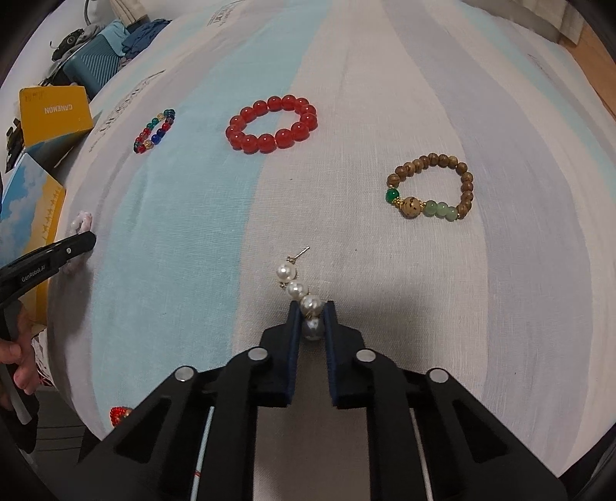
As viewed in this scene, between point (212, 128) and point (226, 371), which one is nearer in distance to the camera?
point (226, 371)

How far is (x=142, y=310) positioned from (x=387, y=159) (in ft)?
0.663

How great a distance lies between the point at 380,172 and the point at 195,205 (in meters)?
0.132

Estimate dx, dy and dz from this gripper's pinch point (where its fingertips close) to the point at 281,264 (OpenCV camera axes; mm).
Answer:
(-20, -29, 3)

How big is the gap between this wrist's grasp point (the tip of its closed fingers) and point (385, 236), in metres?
0.060

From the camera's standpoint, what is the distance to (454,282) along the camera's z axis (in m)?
0.118

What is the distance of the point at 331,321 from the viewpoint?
103 millimetres

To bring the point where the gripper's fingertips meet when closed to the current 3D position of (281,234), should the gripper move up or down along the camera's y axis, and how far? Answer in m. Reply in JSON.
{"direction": "up", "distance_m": 0.047}

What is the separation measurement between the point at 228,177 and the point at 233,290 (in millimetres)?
84

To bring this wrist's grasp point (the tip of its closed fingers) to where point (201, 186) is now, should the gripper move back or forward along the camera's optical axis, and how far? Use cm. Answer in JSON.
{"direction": "forward", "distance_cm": 3.1}

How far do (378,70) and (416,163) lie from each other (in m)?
0.160

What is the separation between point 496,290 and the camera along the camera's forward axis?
112 millimetres

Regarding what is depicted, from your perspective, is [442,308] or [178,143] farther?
[178,143]

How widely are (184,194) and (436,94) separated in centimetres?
25.2

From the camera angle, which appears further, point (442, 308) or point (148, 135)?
point (148, 135)

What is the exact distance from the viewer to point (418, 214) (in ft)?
0.427

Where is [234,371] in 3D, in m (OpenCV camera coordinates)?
(-0.026, 0.039, 0.067)

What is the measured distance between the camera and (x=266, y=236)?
14.0 centimetres

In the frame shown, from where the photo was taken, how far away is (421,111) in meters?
0.168

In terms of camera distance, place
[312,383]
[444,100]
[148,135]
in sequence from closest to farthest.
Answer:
[312,383], [444,100], [148,135]

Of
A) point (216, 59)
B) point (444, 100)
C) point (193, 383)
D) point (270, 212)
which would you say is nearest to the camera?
point (193, 383)

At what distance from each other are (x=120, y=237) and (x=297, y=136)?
17.3 centimetres

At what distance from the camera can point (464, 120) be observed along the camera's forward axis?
0.532ft

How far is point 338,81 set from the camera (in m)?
0.197

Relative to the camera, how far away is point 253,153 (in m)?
0.166

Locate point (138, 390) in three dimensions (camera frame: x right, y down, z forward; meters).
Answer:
(-0.126, 0.099, 0.111)

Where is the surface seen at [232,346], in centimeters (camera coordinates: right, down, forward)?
(-4.6, 5.3, 12.0)
